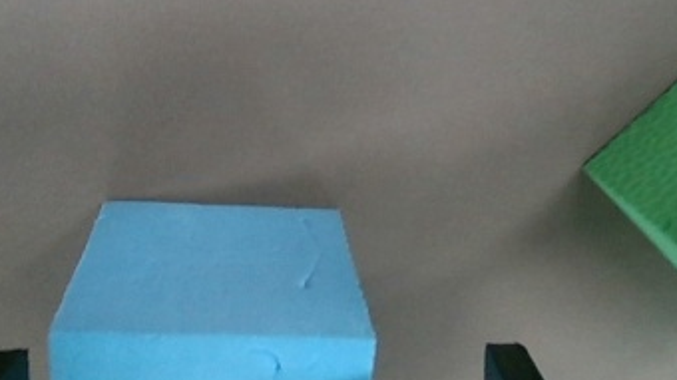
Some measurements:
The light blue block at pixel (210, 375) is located 0.9 inches from the end effector's fingertips.
